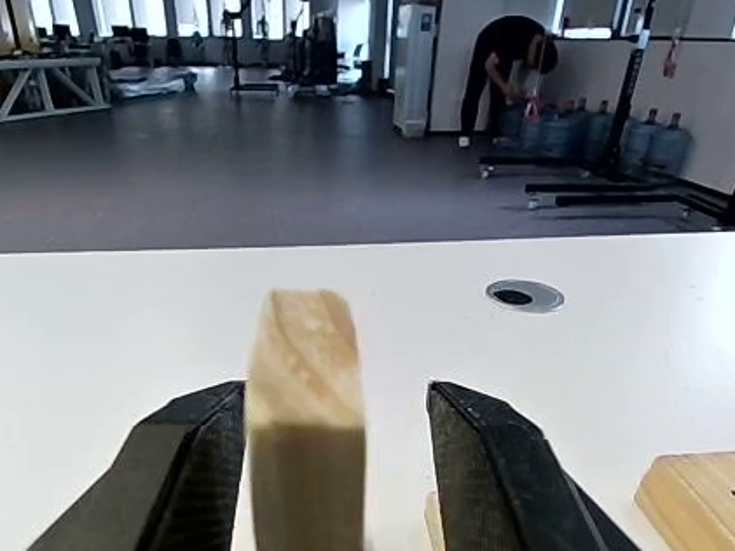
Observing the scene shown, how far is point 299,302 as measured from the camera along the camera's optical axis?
88 millimetres

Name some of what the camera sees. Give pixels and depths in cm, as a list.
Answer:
- crossbar [306,471]: 6.8 cm

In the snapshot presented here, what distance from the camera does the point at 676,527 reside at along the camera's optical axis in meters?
0.198

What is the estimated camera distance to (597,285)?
437mm

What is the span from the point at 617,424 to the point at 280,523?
249 millimetres

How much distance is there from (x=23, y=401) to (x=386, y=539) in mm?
207

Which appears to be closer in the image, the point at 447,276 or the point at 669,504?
the point at 669,504

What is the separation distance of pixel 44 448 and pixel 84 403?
36 millimetres

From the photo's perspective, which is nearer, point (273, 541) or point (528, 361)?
point (273, 541)

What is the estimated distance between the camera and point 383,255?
485 millimetres

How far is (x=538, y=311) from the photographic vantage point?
390mm

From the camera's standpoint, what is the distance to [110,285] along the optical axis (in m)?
0.405

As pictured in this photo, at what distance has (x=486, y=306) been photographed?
39.6 centimetres

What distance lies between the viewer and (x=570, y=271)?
0.463 metres

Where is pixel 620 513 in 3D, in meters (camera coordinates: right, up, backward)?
(0.107, -0.101, -0.216)

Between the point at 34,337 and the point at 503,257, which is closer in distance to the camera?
the point at 34,337

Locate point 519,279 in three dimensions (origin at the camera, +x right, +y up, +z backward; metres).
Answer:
(0.125, -0.005, -0.444)

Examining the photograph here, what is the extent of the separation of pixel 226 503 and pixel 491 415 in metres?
0.044
